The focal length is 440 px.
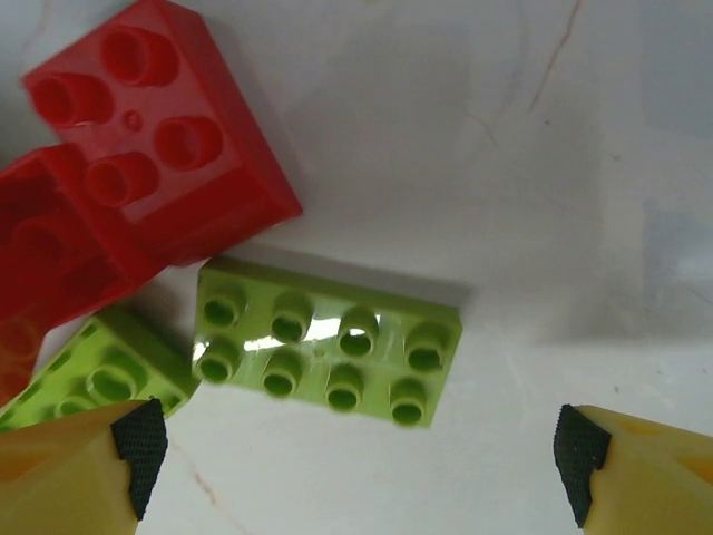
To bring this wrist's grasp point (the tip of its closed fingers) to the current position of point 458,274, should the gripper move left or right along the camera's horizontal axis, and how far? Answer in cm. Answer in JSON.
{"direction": "right", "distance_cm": 2.4}

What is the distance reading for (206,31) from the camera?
0.090 m

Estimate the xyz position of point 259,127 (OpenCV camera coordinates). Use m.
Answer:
(-0.021, -0.031, 0.096)

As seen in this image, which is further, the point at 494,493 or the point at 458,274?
the point at 494,493

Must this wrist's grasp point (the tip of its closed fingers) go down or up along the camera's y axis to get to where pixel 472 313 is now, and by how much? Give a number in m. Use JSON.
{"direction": "up", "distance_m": 0.022}

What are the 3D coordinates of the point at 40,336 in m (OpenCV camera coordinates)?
(-0.063, 0.014, 0.087)

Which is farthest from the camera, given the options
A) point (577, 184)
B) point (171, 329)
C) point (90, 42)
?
point (171, 329)

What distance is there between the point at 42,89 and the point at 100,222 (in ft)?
0.084

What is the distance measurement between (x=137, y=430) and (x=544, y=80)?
107 mm

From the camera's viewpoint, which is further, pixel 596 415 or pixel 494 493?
pixel 494 493

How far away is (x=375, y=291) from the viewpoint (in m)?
0.109

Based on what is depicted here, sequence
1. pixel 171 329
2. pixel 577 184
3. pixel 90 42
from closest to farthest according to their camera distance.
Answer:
pixel 90 42, pixel 577 184, pixel 171 329

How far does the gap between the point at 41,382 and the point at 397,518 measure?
112mm

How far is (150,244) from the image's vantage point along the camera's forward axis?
0.092m

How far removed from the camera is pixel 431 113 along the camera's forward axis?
3.69 inches

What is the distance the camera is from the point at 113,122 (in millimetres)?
81

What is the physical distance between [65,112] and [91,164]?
1.1 cm

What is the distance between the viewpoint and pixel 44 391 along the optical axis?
119mm

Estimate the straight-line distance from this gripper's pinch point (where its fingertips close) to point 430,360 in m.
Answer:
0.023

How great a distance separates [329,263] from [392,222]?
1.9cm

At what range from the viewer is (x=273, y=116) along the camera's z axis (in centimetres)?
9.7

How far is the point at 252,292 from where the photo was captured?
104mm

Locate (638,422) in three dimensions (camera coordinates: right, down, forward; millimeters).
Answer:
(53, 29, 80)

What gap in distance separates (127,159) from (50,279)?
0.031 meters

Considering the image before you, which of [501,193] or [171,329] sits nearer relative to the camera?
[501,193]

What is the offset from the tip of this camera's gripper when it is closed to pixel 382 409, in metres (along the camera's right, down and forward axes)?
(0.006, 0.003, 0.019)

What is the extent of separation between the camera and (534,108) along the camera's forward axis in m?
0.091
